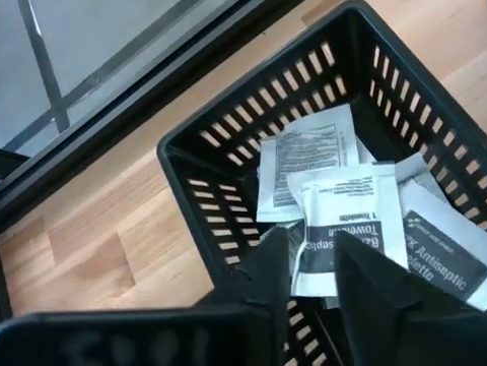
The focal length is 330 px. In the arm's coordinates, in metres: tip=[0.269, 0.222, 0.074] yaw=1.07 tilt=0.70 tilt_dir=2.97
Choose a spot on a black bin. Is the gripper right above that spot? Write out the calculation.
Black bin: pixel (260, 102)
Spot straight below the gripper: (327, 252)
Gap right in the picture: about -0.028 m
Gap up in the picture: about 0.070 m
Picture right, in the arm's axes = (cos(yaw), sin(yaw)) = (cos(1.07), sin(1.07)) = (0.480, 0.877)
Picture up, in the arm's axes = (-sin(yaw), cos(yaw)) = (-0.877, 0.480)
Move = gap right * picture right + gap up * picture up = -0.028 * (0.480, 0.877) + 0.070 * (-0.877, 0.480) = (-0.075, 0.009) m
Goal = tip + move = (0.269, 0.222) + (-0.075, 0.009) = (0.194, 0.231) m
Length of the move = sqrt((-0.075)^2 + 0.009^2) = 0.076 m
Lined up (within 0.02 m)? 0.076 >= 0.02, so no
